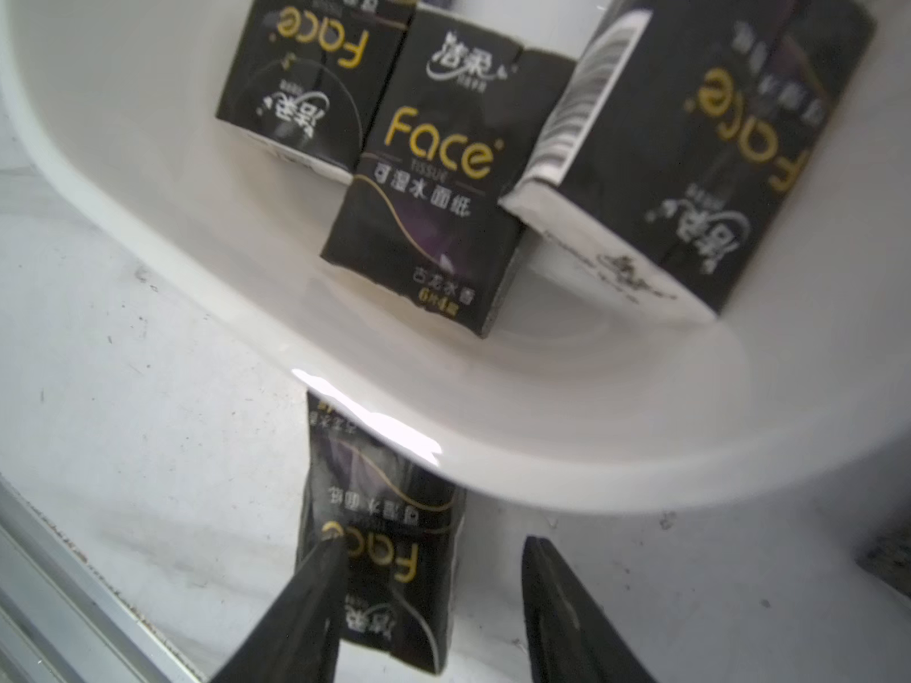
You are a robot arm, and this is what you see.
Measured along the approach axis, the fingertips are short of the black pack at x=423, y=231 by 0.031 m.
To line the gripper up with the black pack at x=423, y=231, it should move 0.004 m to the left and 0.069 m up.
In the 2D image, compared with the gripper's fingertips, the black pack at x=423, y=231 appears higher.
